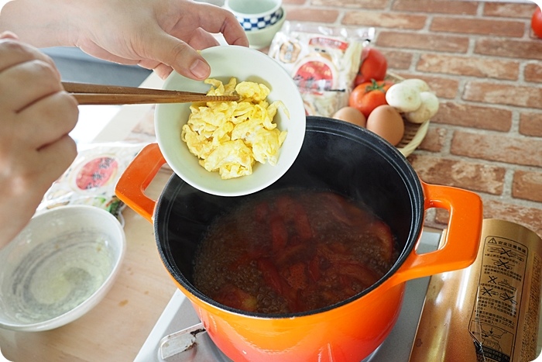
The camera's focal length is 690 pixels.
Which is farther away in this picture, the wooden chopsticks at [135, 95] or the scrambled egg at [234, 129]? the scrambled egg
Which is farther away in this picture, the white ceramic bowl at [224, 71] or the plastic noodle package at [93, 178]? the plastic noodle package
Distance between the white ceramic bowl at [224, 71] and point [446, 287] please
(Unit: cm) 27.9 cm
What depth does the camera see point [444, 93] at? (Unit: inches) 35.5 in
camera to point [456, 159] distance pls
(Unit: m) 0.815 m
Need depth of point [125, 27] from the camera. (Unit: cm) 63.3 cm
